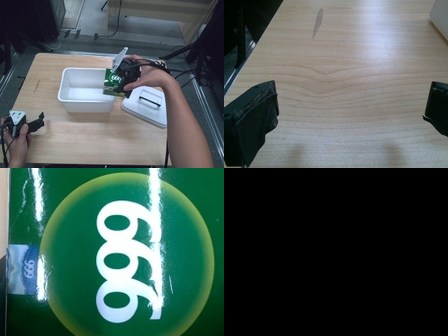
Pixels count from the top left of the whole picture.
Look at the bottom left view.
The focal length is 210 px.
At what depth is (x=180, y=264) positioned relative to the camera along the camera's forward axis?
62mm

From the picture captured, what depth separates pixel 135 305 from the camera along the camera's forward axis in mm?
60

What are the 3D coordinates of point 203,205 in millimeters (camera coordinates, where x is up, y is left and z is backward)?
(13, -26, -63)

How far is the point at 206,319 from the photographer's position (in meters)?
0.06

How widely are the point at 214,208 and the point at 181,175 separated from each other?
1.4 centimetres

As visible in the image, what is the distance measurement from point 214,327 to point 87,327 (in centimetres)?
3.7

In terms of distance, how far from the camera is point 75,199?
58mm

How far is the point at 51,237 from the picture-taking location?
0.06 metres

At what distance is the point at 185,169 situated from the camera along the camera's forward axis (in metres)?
0.06

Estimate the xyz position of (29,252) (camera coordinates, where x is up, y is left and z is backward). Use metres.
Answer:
(0.000, 0.022, -0.056)

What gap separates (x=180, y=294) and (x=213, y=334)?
0.053 feet

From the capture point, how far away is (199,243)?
0.206 ft

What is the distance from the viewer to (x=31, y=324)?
0.06 metres
